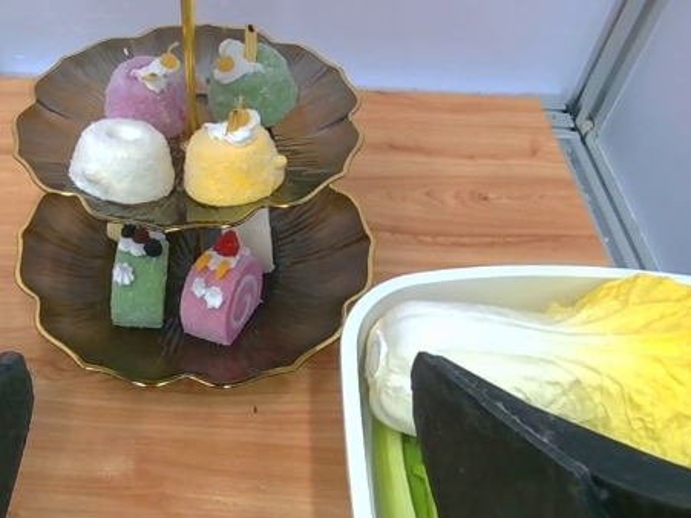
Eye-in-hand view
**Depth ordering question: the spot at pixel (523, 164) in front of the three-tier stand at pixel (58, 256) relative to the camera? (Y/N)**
N

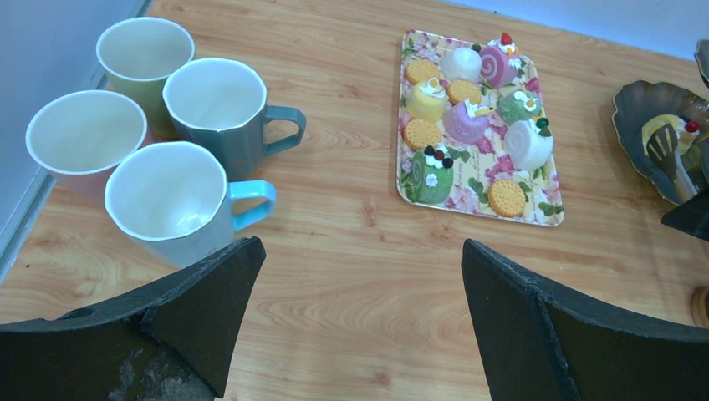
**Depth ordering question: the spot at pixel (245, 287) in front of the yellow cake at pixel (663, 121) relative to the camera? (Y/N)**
Y

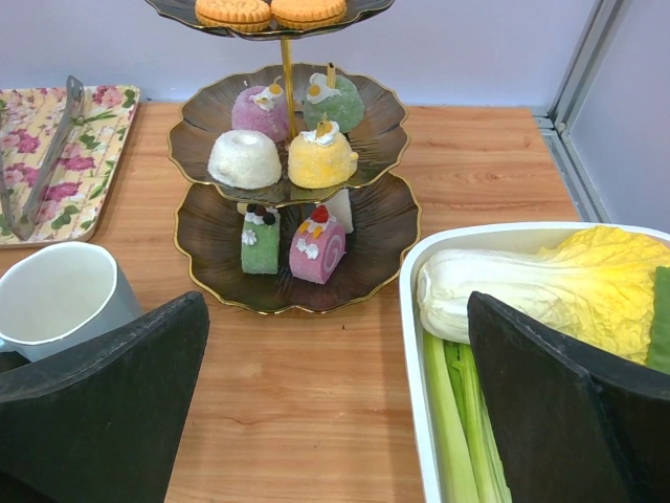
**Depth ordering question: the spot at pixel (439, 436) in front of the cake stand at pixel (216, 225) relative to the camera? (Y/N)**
Y

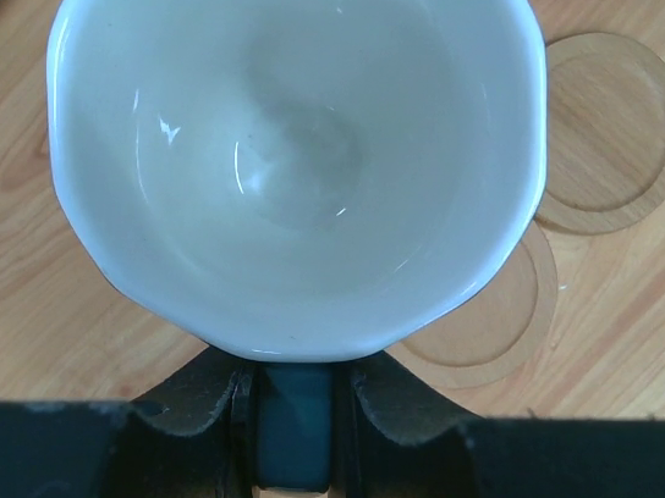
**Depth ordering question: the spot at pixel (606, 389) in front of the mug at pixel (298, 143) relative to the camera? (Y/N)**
N

